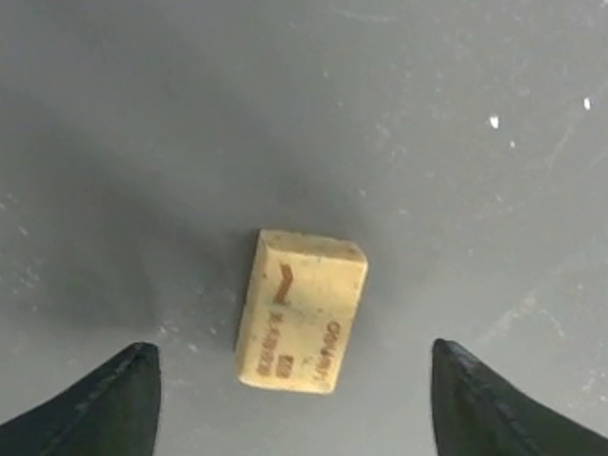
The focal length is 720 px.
(1) Quick check: how far is the surface at (352, 246) from the surface at (392, 455)?
A: 0.246 meters B: 0.124 meters C: 0.032 meters D: 0.063 meters
Solution: D
(2) What distance separates the surface at (522, 378) from the camera?
A: 0.184 meters B: 0.289 meters
Solution: A
(3) If I'm looking through this camera, how far away is the surface at (392, 455)?
A: 0.621 meters B: 0.339 meters C: 0.185 meters D: 0.101 meters
Solution: C
(4) Let me know the depth of the surface at (218, 103).
A: 0.143 meters B: 0.311 meters C: 0.066 meters
Solution: A
(5) What depth would a depth sensor at the camera report for the surface at (367, 174)?
A: 0.155 meters B: 0.074 meters
Solution: A
(6) Need depth of the surface at (352, 246) from the camera.
A: 0.787 meters B: 0.460 meters C: 0.269 meters D: 0.158 meters
Solution: D
(7) Camera distance of the surface at (533, 52)?
A: 0.534 meters B: 0.284 meters C: 0.151 meters D: 1.002 meters
Solution: C
(8) Estimate how far from the lens the surface at (332, 79) is.
A: 0.146 meters B: 0.076 meters C: 0.040 meters
Solution: A
